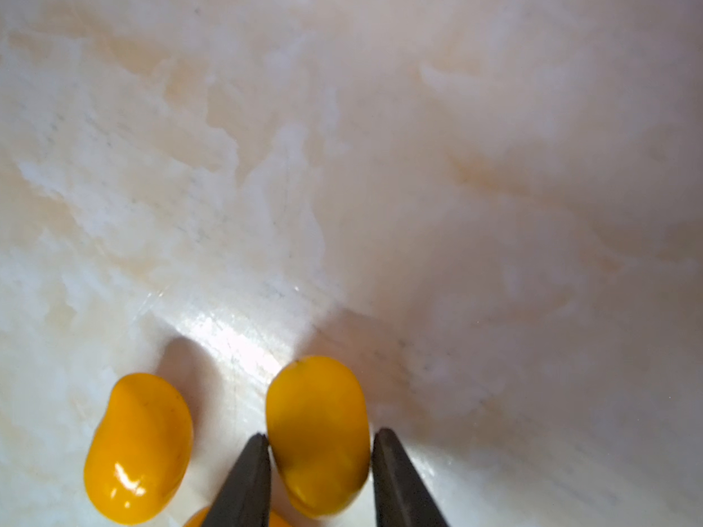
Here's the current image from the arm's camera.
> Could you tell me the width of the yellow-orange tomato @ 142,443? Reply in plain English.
The real width of the yellow-orange tomato @ 142,443 is roughly 0.026 metres.
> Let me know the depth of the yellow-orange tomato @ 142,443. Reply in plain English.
The image puts the yellow-orange tomato @ 142,443 at a depth of 0.099 metres.
